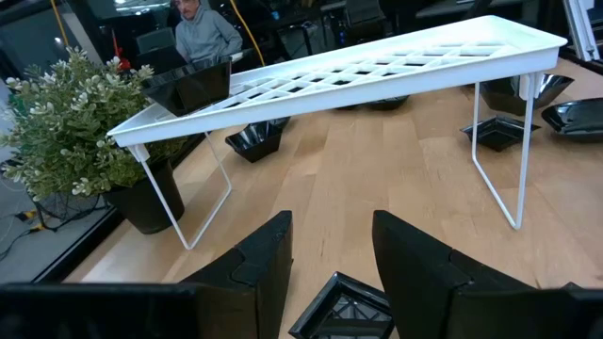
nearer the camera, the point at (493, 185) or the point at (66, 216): The point at (493, 185).
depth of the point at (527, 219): 27 cm.
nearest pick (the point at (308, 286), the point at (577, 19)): The point at (308, 286).
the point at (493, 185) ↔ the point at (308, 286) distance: 22 cm.
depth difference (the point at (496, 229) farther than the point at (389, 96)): 6 cm.
